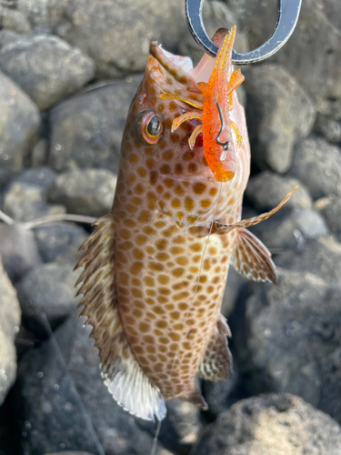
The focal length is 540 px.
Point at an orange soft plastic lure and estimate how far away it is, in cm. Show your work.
Position in the image: (211, 115)
Endpoints: (215, 176), (235, 25)
Span in the image = √((235 − 215)² + (176 − 25)²) = 152 px
Actual span ≈ 6.8 cm
Depth = focal length × actual span ÷ span in the image = 540 × 6.8 ÷ 152 = 24.2 cm
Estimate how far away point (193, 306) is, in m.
0.326
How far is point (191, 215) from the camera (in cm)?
28.6
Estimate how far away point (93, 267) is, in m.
0.305
